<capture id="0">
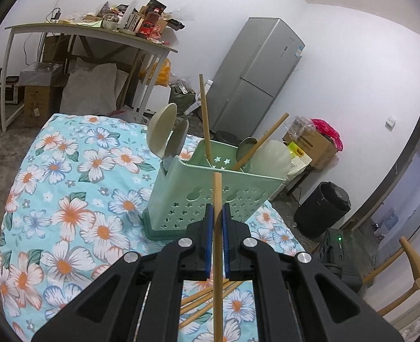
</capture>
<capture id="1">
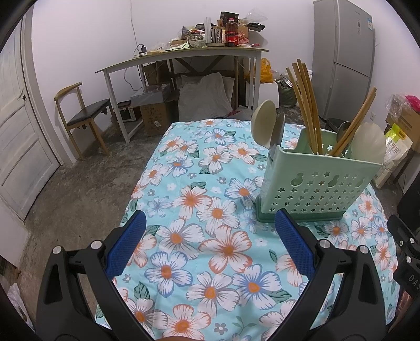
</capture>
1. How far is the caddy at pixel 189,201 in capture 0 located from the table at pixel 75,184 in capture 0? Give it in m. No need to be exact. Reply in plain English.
The caddy at pixel 189,201 in capture 0 and the table at pixel 75,184 in capture 0 sit about 0.2m from each other.
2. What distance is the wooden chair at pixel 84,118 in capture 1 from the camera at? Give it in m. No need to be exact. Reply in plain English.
The depth of the wooden chair at pixel 84,118 in capture 1 is 0.9m.
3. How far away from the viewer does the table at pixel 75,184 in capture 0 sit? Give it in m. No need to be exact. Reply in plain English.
Relative to the camera, the table at pixel 75,184 in capture 0 sits at a depth of 0.2m.
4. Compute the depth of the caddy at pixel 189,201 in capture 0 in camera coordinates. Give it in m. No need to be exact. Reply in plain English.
The caddy at pixel 189,201 in capture 0 appears at a camera distance of 0.2m.
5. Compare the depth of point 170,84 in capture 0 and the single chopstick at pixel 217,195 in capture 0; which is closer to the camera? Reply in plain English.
Of point 170,84 in capture 0 and the single chopstick at pixel 217,195 in capture 0, nearest the camera position is the single chopstick at pixel 217,195 in capture 0.
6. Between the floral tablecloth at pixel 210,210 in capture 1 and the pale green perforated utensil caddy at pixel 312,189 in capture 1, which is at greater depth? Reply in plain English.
Of the floral tablecloth at pixel 210,210 in capture 1 and the pale green perforated utensil caddy at pixel 312,189 in capture 1, the more remote from the camera is the floral tablecloth.
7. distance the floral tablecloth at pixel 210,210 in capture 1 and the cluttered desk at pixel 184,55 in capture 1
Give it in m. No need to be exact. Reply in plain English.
Between the floral tablecloth at pixel 210,210 in capture 1 and the cluttered desk at pixel 184,55 in capture 1, the distance is 0.9m.
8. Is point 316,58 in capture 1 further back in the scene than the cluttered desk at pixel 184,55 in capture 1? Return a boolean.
true
